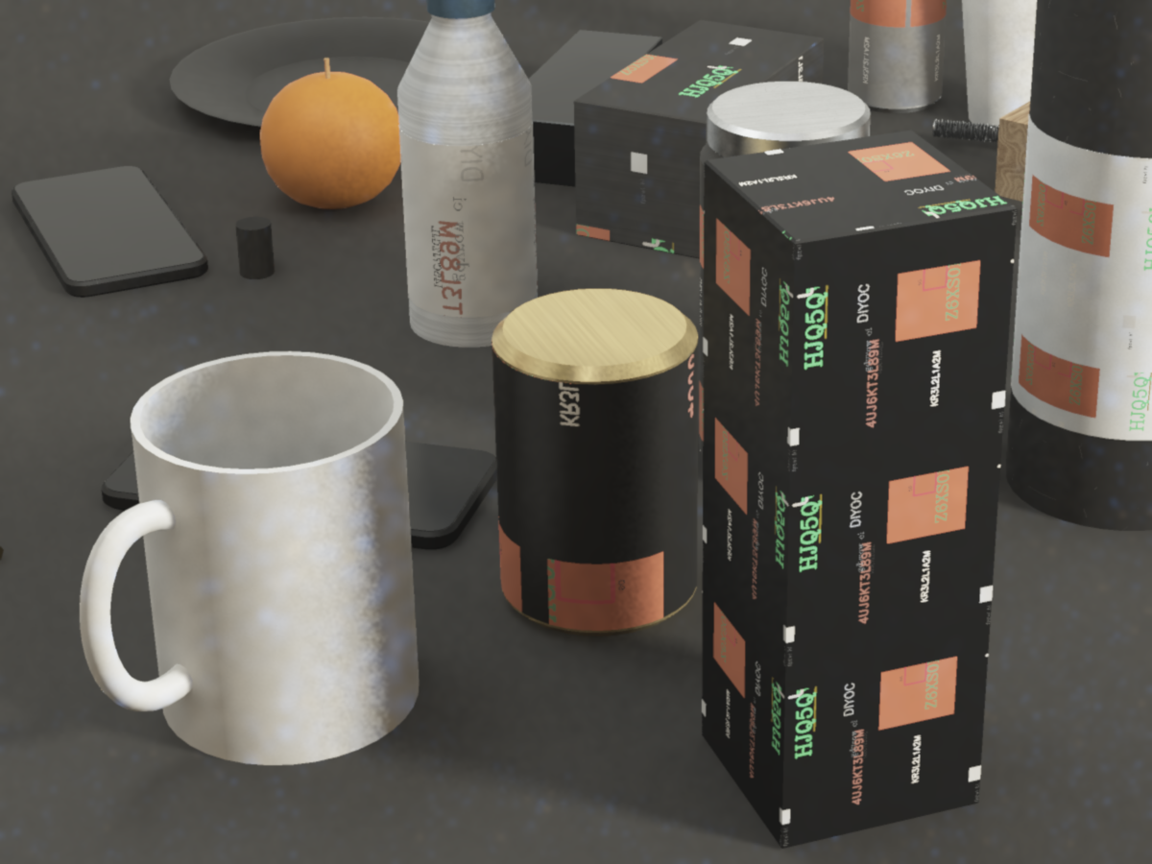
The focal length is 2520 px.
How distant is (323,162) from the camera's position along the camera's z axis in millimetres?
1258

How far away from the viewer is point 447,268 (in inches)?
44.51

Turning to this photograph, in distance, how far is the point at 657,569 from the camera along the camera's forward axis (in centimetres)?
91.4

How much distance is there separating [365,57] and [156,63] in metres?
0.126

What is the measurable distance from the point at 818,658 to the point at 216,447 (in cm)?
23.9

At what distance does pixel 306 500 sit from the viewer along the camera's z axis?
2.662 ft

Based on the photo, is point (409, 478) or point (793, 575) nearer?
point (793, 575)

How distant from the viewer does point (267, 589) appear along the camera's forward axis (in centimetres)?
82.3

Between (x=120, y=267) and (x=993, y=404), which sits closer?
(x=993, y=404)

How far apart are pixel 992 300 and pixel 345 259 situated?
0.553 m

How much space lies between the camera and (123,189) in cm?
130.6

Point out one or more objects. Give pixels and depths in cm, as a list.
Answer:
- box (666, 130): 120.9 cm
- can (596, 460): 88.6 cm

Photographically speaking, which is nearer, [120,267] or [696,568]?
[696,568]

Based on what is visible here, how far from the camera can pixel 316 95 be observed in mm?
1263

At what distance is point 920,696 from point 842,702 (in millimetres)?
27

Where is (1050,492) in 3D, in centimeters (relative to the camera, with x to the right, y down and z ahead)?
(18.7, 2.4, 99.3)

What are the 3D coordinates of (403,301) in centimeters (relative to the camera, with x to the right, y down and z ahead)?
(-8.2, -6.2, 119.3)

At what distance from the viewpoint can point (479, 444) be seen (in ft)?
3.481
